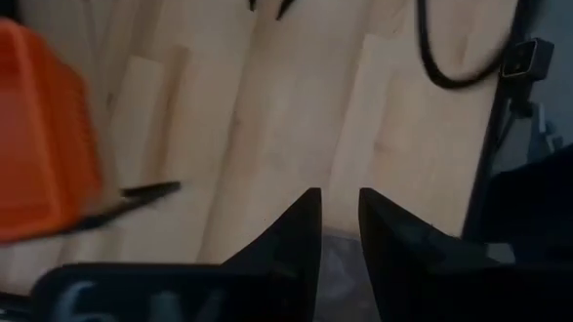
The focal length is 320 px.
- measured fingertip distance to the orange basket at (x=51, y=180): 7 inches
